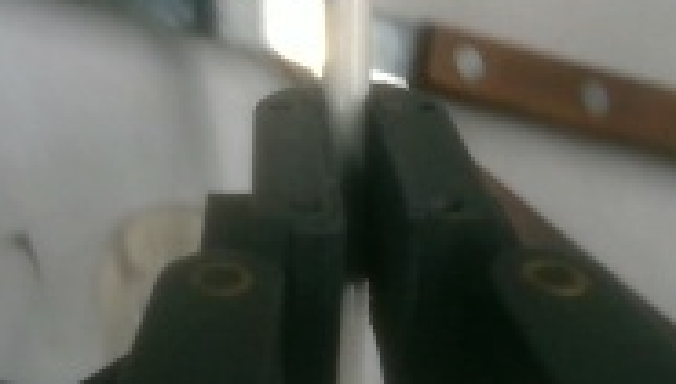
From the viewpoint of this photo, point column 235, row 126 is 0.155m away.
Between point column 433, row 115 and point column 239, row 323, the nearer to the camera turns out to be point column 239, row 323.
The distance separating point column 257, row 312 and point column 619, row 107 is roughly 0.118m.
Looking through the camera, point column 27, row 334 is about 0.148m away.
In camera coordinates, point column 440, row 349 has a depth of 0.080m.
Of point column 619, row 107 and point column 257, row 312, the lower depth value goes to point column 257, row 312.
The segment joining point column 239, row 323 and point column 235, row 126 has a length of 0.094m.
